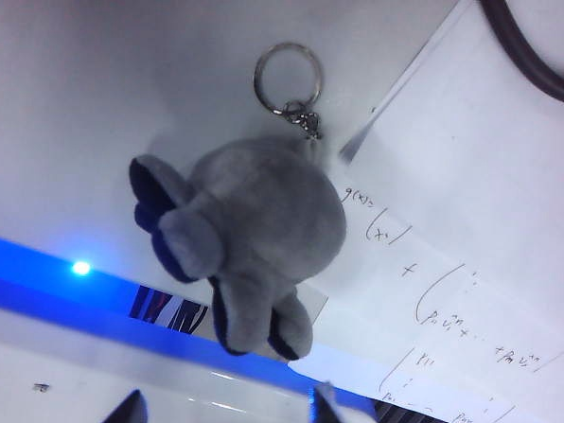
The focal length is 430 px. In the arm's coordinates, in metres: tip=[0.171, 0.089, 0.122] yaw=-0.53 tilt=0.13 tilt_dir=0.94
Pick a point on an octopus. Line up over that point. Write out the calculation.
Octopus: pixel (256, 228)
Spot straight below the gripper: (233, 331)
Gap right in the image ≈ 0.005 m
Gap up in the image ≈ 0.021 m
Image right, in the arm's axes = (cos(yaw), sin(yaw)) = (cos(-0.53), sin(-0.53)) = (0.863, -0.506)
Image up, in the arm's axes = (-sin(yaw), cos(yaw)) = (0.506, 0.863)
Move = gap right × image right + gap up × image up = 0.005 × (0.863, -0.506) + 0.021 × (0.506, 0.863) = (0.015, 0.016) m
Target = tip + move = (0.171, 0.089) + (0.015, 0.016) = (0.186, 0.105) m
Distance to move = √(0.015² + 0.016²) = 0.022 m
Lined up already (within 0.02 m)? 0.022 ≥ 0.02, so no
